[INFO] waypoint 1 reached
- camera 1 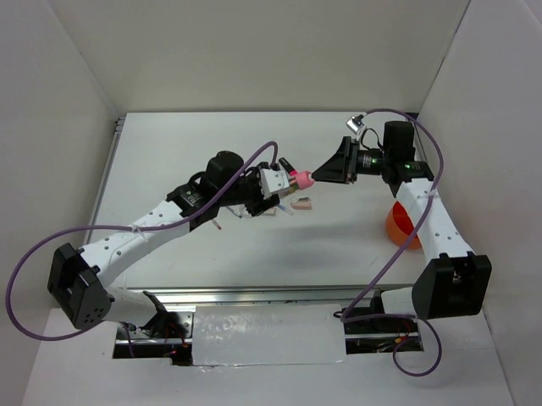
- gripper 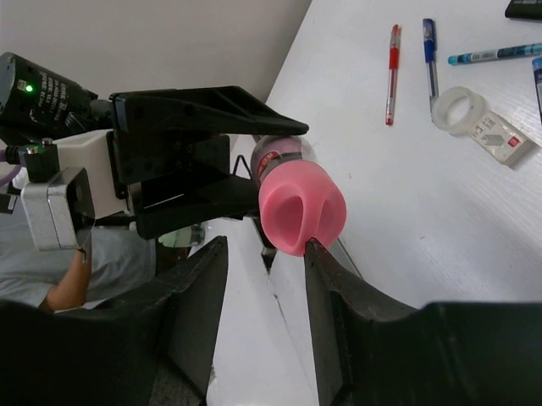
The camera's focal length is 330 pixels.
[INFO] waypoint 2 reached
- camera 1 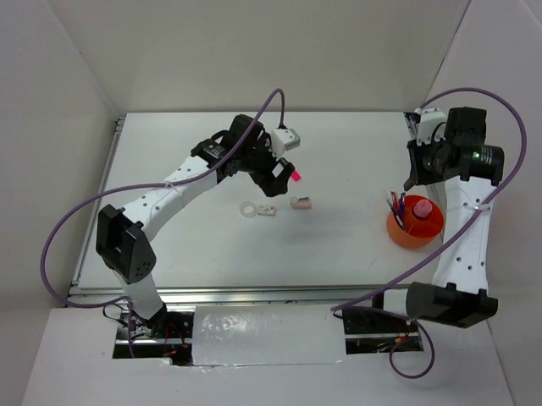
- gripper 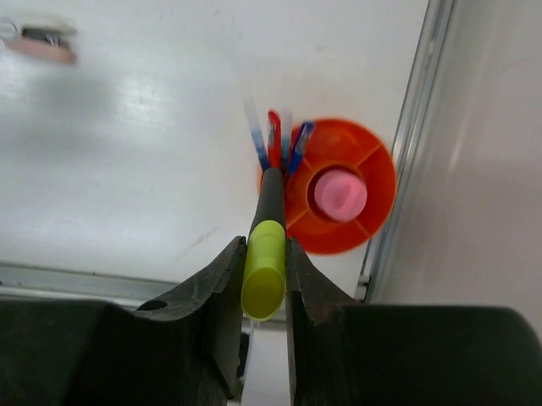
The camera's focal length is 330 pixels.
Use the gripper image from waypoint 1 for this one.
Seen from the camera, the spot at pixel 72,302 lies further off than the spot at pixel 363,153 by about 53.1cm.
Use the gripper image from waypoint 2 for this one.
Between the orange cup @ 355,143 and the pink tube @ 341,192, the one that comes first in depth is the pink tube.
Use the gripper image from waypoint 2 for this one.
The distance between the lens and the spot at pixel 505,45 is 35.8cm.
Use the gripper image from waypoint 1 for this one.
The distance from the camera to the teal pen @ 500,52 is 34.5cm.
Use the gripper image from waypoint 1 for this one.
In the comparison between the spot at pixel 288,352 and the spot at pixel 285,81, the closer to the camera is the spot at pixel 288,352.
